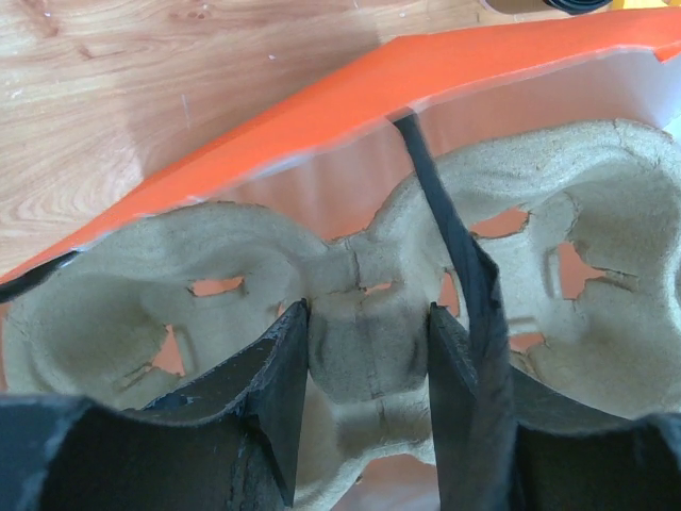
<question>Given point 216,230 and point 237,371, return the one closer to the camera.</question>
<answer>point 237,371</answer>
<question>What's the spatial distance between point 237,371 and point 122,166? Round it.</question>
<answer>28 cm</answer>
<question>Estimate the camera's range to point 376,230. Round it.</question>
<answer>13 cm</answer>
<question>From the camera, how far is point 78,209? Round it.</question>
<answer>33 cm</answer>
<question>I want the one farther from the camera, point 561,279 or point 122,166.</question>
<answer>point 122,166</answer>
